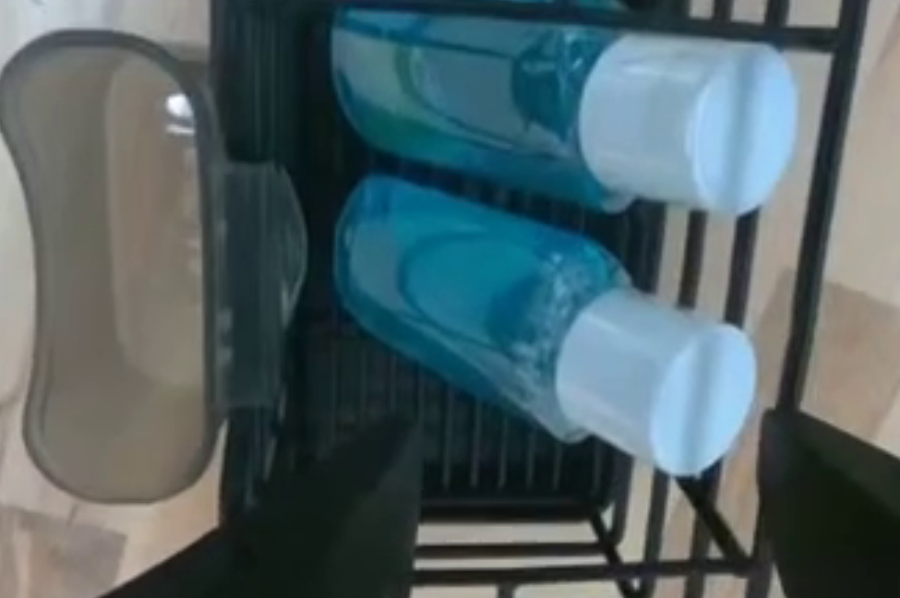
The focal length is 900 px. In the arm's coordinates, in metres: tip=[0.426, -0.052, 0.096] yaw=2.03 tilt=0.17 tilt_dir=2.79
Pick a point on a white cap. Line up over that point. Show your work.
White cap: at (657, 366)
Spot straight below the gripper: (569, 386)
Error right in the image ≈ 0.011 m
Error up in the image ≈ 0.005 m
Image right, in the arm's axes = (cos(yaw), sin(yaw)) = (cos(2.03), sin(2.03)) = (-0.443, 0.896)
Image up, in the arm's axes = (-sin(yaw), cos(yaw)) = (-0.896, -0.443)
Move = error right × image right + error up × image up = 0.011 × (-0.443, 0.896) + 0.005 × (-0.896, -0.443) = (-0.009, 0.008) m
Target = tip + move = (0.426, -0.052) + (-0.009, 0.008) = (0.417, -0.044) m
Length of the move = √((-0.009)² + 0.008²) = 0.012 m
Lined up to begin with (within 0.02 m)? 0.012 < 0.02, so yes
